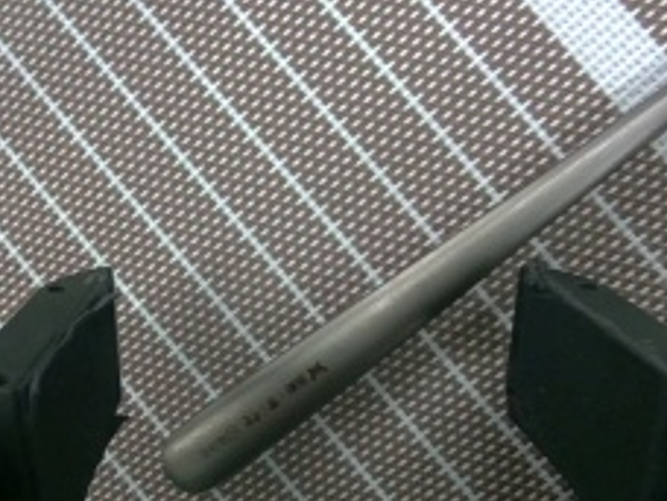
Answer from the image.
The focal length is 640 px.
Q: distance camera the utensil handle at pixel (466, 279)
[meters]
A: Close to 0.117 meters.
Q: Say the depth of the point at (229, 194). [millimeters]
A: Depth: 121 millimeters.
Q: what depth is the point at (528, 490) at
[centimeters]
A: Around 12.0 centimeters.
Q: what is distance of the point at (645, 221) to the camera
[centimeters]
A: I'd estimate 11.7 centimeters.
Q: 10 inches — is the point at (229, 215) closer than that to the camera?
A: yep
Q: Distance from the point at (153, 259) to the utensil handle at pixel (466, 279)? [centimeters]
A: They're about 6.0 centimeters apart.
